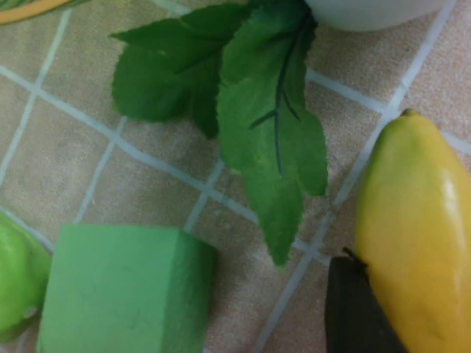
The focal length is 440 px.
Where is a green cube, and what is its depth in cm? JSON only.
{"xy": [128, 289], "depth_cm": 10.7}
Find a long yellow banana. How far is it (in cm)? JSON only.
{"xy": [428, 221], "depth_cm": 9.4}
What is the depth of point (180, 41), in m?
0.120
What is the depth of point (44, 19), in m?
0.154
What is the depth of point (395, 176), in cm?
9.9
